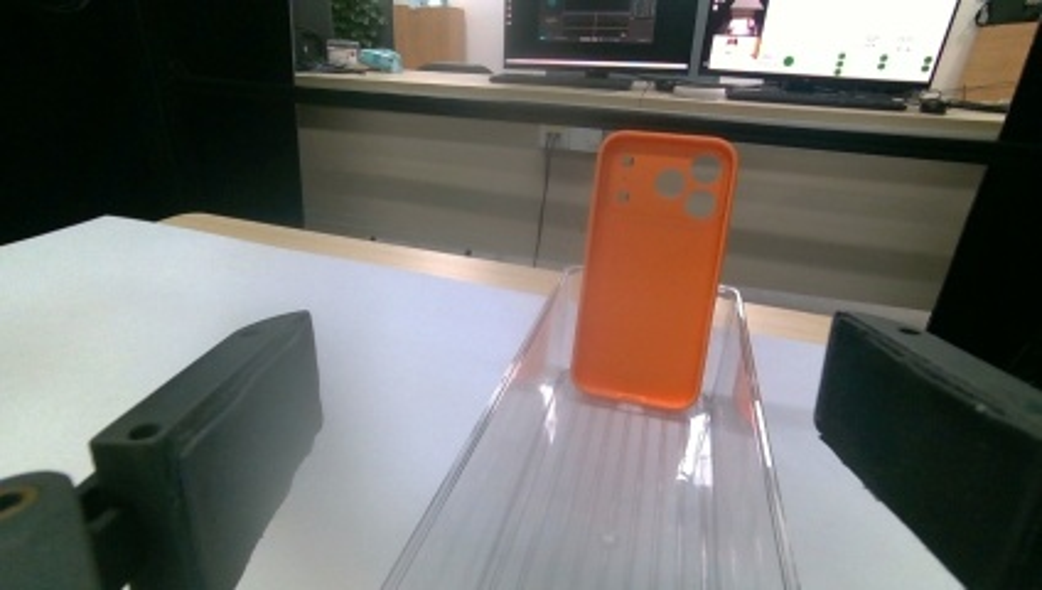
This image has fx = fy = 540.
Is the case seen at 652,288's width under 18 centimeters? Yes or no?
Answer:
yes
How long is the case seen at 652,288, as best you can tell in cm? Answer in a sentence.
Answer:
In the real world, the longest dimension of the case seen at 652,288 is about 15.3 centimeters.
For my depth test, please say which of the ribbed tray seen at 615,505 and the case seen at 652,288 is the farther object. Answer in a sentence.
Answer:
When the ribbed tray seen at 615,505 and the case seen at 652,288 are compared by camera distance, the farther is the case.
